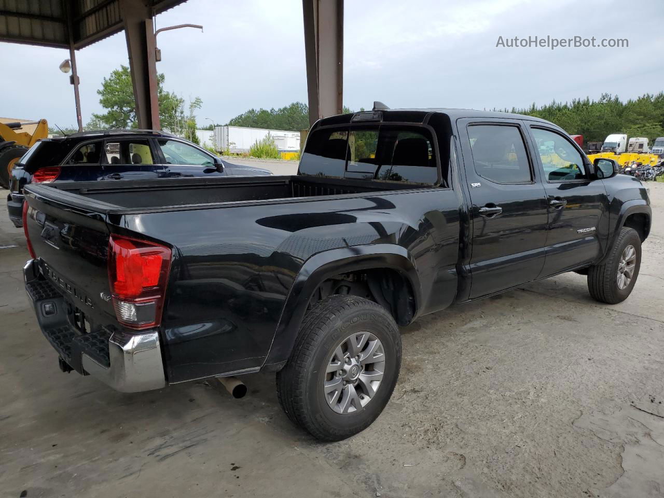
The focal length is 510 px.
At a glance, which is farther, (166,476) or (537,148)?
(537,148)

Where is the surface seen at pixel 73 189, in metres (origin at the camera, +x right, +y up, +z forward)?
(-1.69, 0.39, 3.32)

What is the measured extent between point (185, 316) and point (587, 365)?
2940 mm

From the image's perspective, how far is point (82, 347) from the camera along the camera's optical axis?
7.61 feet

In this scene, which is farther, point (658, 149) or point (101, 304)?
point (658, 149)

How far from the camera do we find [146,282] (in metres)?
2.05

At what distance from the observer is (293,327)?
2.46 m

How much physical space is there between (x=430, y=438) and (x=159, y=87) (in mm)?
75762

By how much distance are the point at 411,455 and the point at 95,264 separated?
1.80m

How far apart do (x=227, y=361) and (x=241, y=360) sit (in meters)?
0.07

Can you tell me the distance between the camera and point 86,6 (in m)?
18.1

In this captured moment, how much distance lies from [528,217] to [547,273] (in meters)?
0.66

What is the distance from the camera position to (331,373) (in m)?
2.70

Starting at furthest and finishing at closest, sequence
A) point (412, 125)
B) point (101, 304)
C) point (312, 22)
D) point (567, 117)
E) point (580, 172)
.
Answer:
point (567, 117) > point (312, 22) > point (580, 172) > point (412, 125) > point (101, 304)

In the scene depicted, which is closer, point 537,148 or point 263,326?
point 263,326

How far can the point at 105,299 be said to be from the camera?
220 cm

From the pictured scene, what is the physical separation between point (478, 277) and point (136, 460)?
92.4 inches

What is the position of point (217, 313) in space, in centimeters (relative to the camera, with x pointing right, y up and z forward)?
(-50, -28, 223)

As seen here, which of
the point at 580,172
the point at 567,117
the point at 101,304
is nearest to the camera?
the point at 101,304

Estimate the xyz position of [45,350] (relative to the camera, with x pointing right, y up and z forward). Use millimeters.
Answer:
(-2191, -779, 3895)

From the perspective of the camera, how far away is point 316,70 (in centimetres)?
734

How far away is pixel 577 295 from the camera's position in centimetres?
532

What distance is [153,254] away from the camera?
6.72 feet
